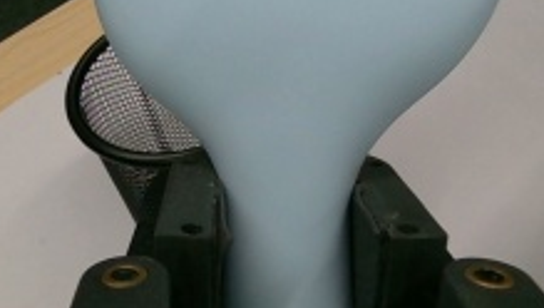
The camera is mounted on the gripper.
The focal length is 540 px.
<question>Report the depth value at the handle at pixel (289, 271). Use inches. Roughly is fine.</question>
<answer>4</answer>
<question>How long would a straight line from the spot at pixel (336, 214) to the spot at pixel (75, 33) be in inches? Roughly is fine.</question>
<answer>15</answer>
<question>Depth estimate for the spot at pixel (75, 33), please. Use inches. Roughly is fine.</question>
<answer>17</answer>
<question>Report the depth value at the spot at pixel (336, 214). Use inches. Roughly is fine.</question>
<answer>4</answer>
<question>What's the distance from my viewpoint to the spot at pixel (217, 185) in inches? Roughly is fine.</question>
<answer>4</answer>
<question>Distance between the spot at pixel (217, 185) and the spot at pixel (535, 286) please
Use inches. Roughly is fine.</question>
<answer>2</answer>
